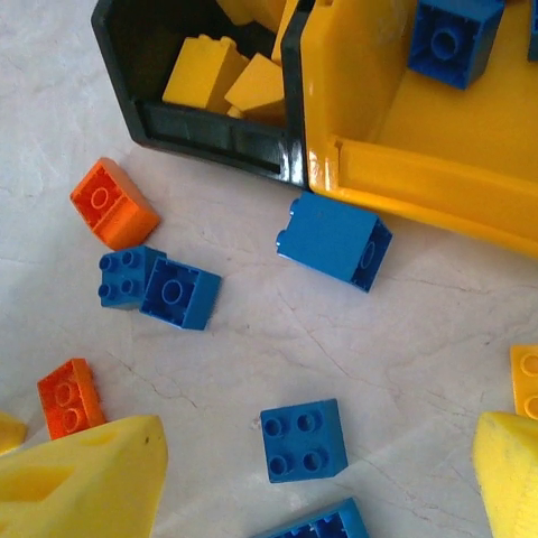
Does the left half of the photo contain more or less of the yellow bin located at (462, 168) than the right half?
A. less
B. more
A
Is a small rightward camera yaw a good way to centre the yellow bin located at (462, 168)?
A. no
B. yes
B
